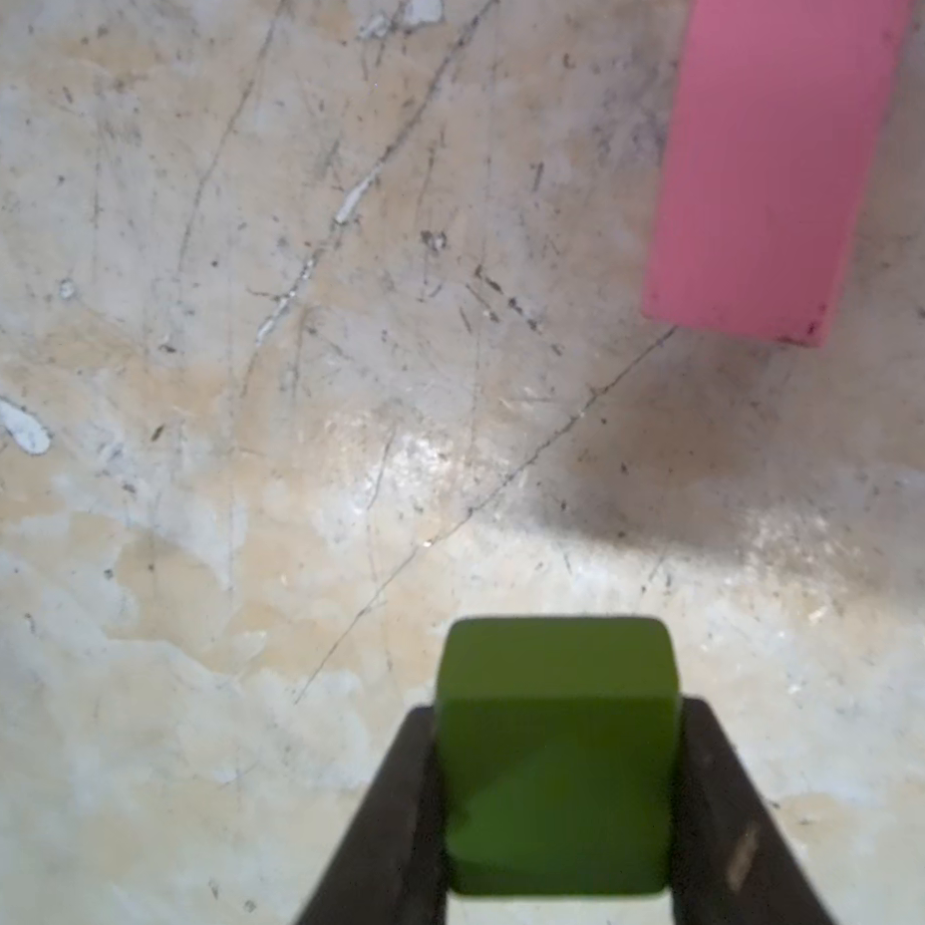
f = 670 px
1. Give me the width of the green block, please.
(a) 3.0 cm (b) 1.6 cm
(a) 3.0 cm
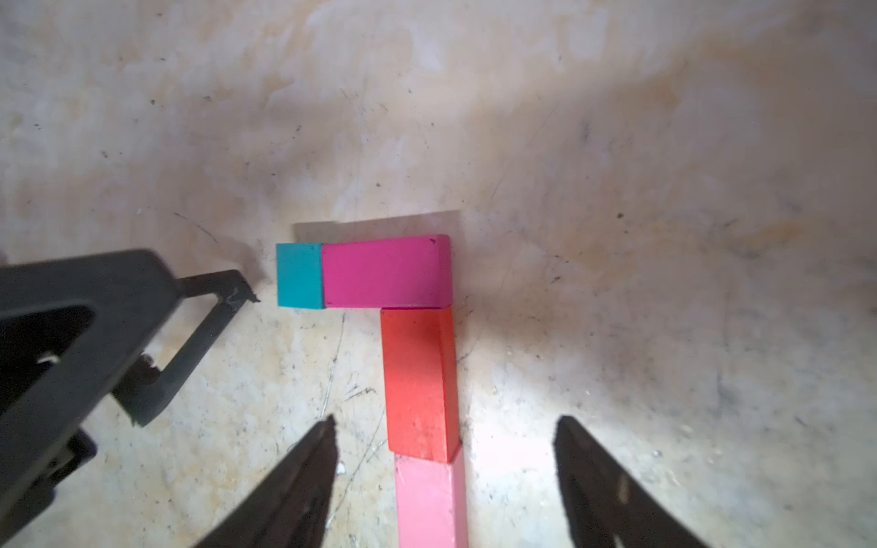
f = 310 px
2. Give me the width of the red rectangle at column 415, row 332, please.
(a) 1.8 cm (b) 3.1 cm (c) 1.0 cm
(b) 3.1 cm
